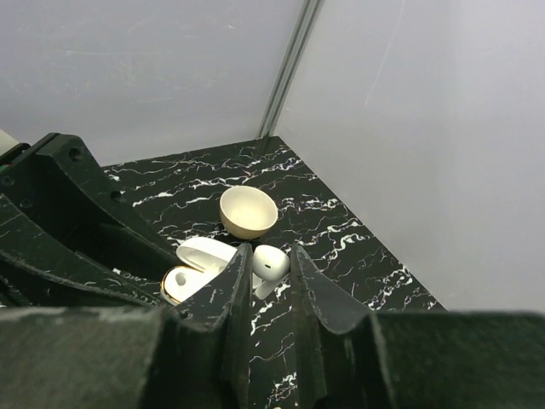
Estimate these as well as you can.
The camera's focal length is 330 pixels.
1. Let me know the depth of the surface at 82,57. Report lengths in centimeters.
It's 55.0 centimeters away.
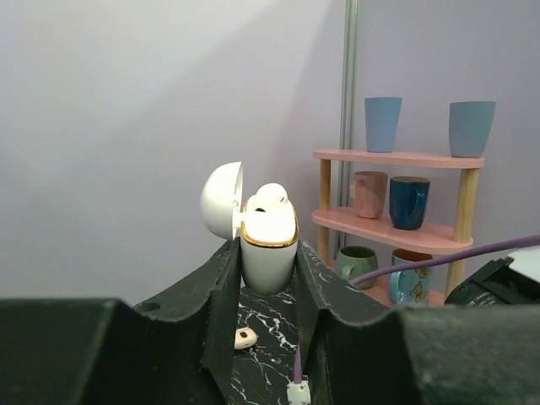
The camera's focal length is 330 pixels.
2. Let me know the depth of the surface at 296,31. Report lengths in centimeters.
It's 85.3 centimeters away.
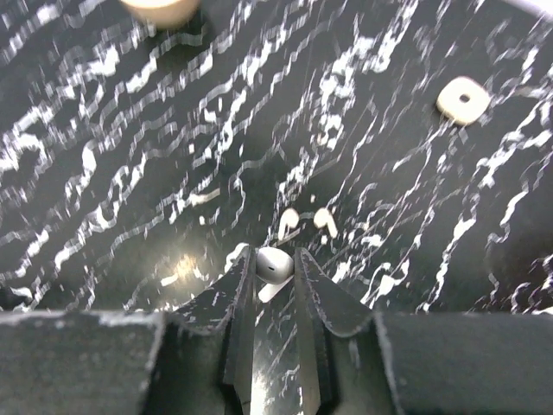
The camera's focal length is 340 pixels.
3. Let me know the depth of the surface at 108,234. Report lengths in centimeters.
It's 37.1 centimeters away.
